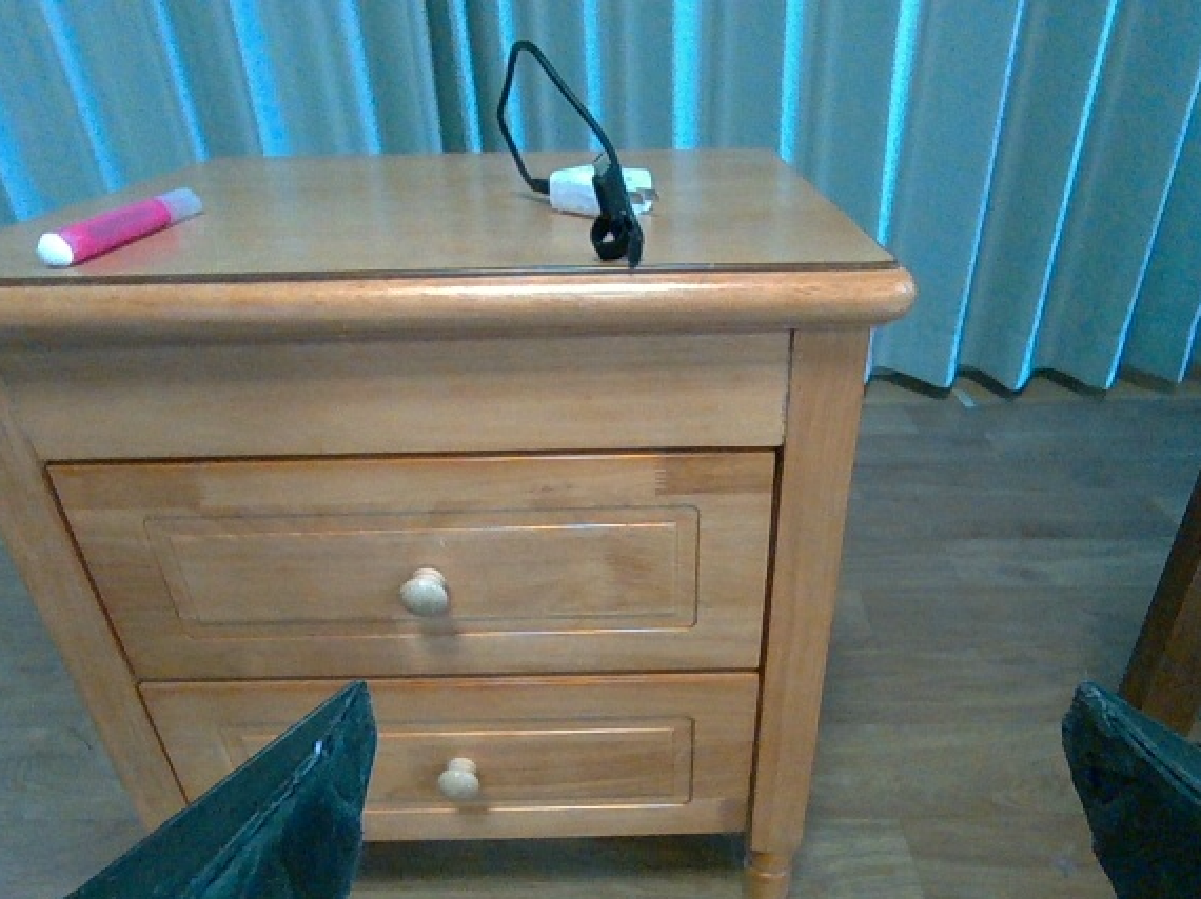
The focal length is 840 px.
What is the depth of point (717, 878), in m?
0.663
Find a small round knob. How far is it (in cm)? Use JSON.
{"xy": [426, 598], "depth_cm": 44.0}
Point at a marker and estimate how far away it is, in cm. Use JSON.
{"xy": [112, 230], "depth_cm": 40.7}
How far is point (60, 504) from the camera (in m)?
0.432
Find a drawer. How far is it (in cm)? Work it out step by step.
Location: (576, 563)
Edge pixels: (91, 573), (765, 561)
Span in pixels = sqrt((765 - 91)^2 + (573 - 561)^2) = 674 px
True span ≈ 36.4 cm
Distance = focal length * true span / span in pixels = 840 * 36.4 / 674 = 45.4 cm
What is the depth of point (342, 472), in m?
0.421
